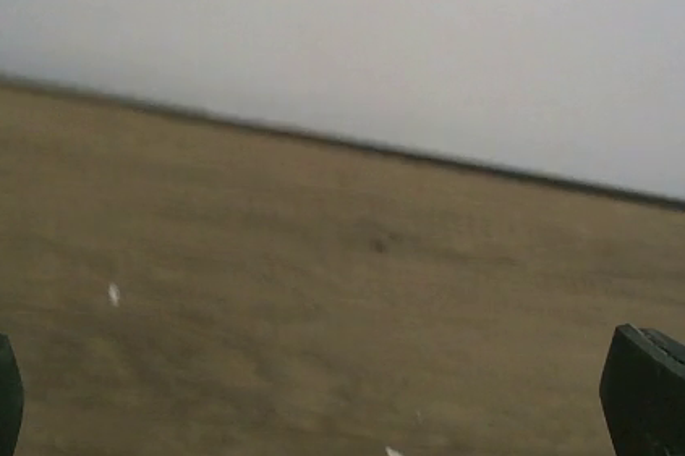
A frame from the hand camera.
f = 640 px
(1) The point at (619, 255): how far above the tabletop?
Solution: 0 mm.
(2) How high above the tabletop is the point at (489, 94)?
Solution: 57 mm.
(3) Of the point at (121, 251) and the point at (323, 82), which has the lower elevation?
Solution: The point at (121, 251).
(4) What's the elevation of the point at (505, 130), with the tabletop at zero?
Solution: 25 mm.
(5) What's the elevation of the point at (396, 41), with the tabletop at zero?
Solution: 87 mm.
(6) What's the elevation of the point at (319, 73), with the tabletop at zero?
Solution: 44 mm.
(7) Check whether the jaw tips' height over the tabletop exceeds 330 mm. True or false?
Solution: False.
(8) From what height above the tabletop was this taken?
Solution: 326 mm.
